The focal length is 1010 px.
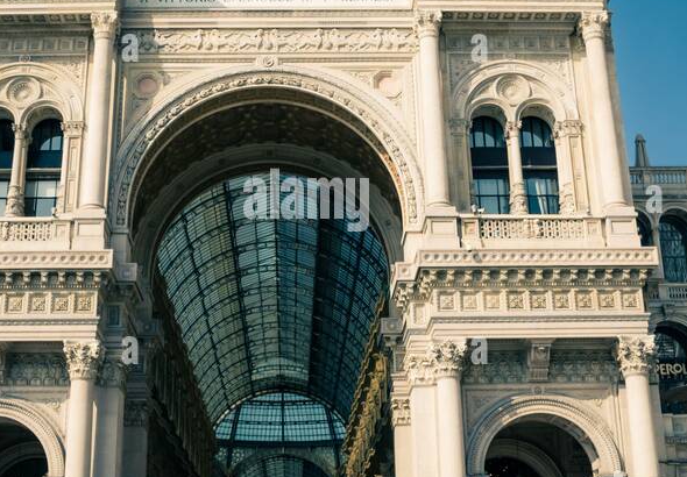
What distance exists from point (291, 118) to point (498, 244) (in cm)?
992

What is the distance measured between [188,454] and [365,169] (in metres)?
28.0

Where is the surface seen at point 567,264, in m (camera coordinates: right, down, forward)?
(6.88, 0.81, 31.24)

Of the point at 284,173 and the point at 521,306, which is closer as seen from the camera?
the point at 521,306

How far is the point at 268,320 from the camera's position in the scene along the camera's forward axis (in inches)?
3110

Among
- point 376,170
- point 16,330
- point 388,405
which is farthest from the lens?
point 388,405

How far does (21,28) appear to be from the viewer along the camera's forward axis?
34940mm

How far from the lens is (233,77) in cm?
3485

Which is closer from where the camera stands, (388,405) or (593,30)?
(593,30)

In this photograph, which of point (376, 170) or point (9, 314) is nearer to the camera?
point (9, 314)

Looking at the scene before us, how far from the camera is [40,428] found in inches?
1205

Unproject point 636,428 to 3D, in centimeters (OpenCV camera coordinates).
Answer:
(878, 573, 3050)

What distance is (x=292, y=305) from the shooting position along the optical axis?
74903 millimetres

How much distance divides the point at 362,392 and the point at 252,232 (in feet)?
40.7

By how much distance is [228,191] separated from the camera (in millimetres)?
54694

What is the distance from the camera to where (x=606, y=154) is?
33677mm

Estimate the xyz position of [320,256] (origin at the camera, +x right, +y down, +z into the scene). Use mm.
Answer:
(-1462, 1141, 63511)

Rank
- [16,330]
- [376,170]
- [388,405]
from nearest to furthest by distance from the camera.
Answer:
1. [16,330]
2. [376,170]
3. [388,405]

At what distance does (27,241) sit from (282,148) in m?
11.8

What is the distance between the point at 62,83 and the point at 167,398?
65.7 ft

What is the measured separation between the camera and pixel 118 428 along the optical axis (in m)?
31.1

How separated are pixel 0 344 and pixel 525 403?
16295mm

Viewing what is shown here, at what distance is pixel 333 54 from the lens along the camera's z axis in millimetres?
35429
